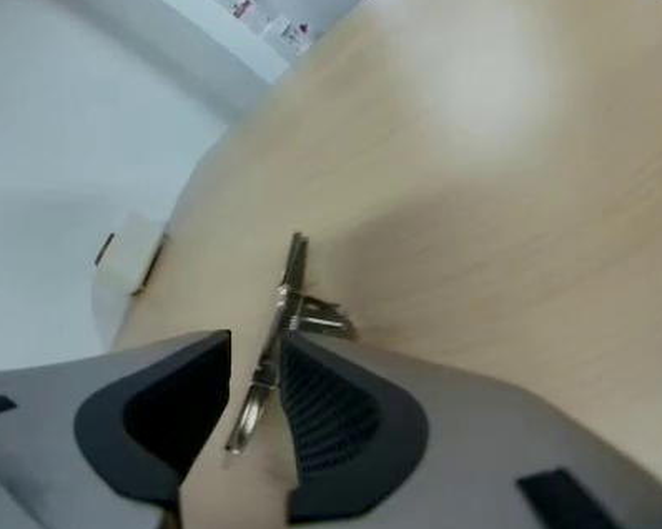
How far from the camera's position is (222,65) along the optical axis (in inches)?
33.36

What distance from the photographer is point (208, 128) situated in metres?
0.899

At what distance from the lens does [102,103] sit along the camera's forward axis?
0.494 metres

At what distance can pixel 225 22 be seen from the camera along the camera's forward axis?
82.2 centimetres

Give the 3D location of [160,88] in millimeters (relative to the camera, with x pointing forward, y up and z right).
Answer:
(704, 716, -675)

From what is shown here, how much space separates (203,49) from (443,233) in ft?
4.180

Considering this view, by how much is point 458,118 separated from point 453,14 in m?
0.143

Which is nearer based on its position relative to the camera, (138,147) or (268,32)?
(138,147)

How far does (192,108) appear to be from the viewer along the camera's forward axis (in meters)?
0.835

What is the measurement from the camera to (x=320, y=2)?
330.4cm

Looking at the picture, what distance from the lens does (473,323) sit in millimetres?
103

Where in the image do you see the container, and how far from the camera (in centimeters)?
[130,252], 45.6 centimeters

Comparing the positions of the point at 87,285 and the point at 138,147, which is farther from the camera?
the point at 138,147

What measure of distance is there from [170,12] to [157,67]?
26.5cm

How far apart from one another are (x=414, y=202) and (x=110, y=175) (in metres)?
0.821

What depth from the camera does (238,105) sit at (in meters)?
1.044

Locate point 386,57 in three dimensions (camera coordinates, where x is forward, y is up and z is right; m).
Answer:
(0.210, 0.203, 0.072)

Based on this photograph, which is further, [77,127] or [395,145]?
[77,127]
